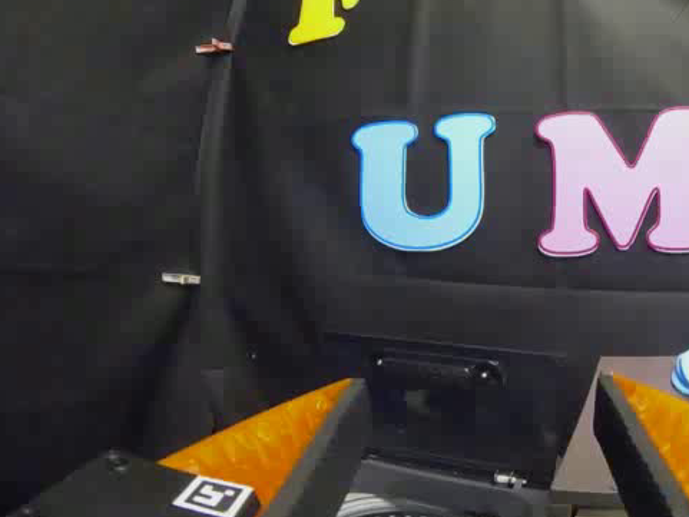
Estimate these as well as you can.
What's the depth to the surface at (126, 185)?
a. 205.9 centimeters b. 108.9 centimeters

b

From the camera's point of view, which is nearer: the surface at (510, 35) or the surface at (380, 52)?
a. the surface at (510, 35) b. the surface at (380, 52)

a

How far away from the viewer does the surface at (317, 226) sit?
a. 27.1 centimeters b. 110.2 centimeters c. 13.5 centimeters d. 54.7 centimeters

b

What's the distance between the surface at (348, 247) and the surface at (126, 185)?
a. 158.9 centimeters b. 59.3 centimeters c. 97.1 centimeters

b

